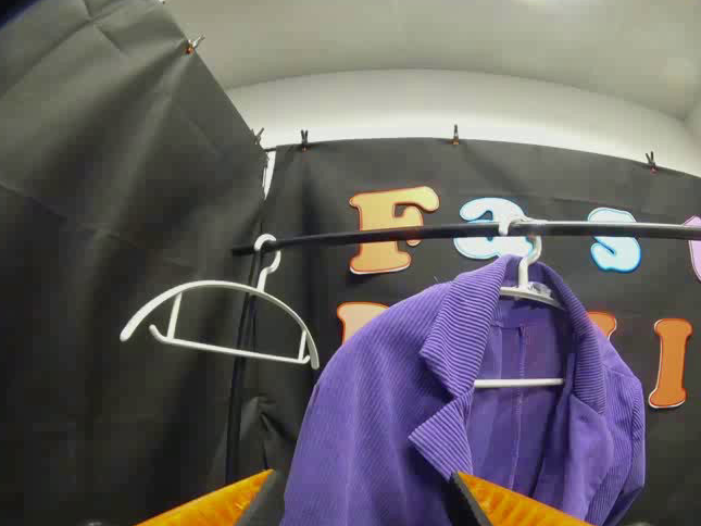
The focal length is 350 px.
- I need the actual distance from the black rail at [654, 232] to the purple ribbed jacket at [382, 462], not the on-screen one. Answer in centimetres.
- roughly 35.9 cm
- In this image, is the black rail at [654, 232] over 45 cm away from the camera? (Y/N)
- N
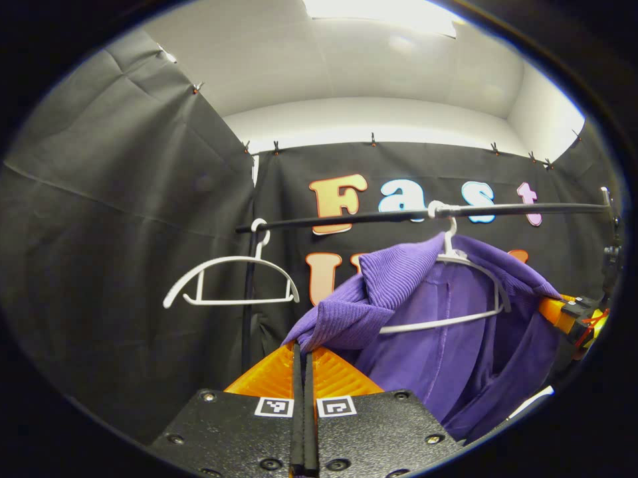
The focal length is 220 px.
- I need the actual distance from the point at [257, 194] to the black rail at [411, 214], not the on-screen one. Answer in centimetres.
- roughly 86.8 cm
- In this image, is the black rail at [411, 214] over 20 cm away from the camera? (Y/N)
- Y
